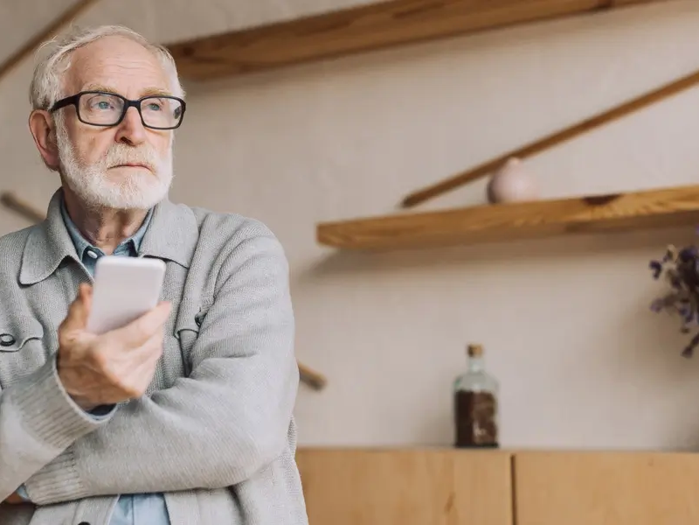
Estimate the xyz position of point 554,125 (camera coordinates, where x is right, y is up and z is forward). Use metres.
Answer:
(0.45, 0.30, 2.29)

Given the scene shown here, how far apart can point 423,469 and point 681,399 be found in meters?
0.55

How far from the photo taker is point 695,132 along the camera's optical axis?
215 cm

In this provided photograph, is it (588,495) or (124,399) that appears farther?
(588,495)

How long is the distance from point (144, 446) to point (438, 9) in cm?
140

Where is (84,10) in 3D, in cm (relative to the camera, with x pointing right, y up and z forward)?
(-77, 74, 294)

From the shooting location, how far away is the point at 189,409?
118cm

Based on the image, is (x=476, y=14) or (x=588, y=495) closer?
(x=588, y=495)

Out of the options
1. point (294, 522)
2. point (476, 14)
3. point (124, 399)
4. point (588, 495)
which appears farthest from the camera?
point (476, 14)

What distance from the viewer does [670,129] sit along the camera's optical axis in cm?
217

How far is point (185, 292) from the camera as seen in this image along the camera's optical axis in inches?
53.8

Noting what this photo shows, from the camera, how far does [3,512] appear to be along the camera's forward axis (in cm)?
124

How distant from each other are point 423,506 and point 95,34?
3.74 ft

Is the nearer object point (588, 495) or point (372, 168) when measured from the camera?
point (588, 495)

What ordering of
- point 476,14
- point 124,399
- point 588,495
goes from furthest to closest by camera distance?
point 476,14
point 588,495
point 124,399

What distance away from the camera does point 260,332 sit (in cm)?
129

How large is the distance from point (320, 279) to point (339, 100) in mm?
450

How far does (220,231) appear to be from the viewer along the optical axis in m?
1.45

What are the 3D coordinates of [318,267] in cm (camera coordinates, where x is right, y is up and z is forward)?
(-8, -1, 253)

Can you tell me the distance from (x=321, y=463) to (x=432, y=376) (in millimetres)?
353

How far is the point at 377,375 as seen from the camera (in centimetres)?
242

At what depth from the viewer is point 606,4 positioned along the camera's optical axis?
223cm

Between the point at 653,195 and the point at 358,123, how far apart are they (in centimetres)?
81
